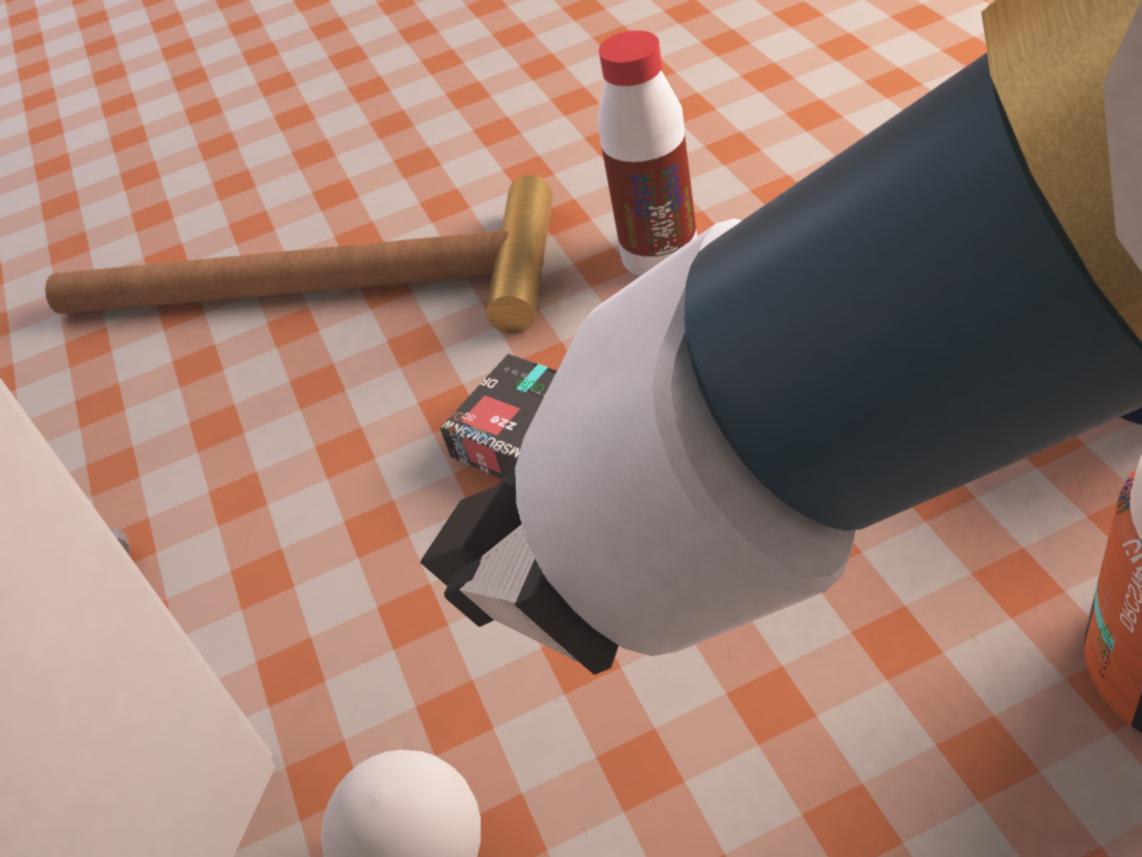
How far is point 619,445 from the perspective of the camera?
0.706 feet

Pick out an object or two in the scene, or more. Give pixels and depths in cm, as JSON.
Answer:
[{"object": "hammer", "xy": [342, 269], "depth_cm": 68.0}]

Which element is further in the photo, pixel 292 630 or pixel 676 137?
pixel 676 137

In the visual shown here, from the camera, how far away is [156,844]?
1.358 ft

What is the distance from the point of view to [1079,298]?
175 millimetres

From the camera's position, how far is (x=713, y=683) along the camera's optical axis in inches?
18.77

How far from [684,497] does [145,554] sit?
1.446 ft

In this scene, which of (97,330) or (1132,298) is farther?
(97,330)

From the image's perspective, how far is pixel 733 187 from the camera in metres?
0.702

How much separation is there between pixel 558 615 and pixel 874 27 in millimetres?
677

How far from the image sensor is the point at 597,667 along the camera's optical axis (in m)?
0.238

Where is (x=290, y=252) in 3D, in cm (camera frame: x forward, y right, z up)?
(69.1, -16.4, 10.2)

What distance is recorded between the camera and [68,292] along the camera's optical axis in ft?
2.332

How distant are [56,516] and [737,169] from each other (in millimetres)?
476

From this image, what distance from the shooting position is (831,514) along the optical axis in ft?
0.720

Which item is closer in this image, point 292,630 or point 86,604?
point 86,604

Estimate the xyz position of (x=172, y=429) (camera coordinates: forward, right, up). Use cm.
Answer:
(64.0, -21.5, -0.1)

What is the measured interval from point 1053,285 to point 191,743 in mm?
355
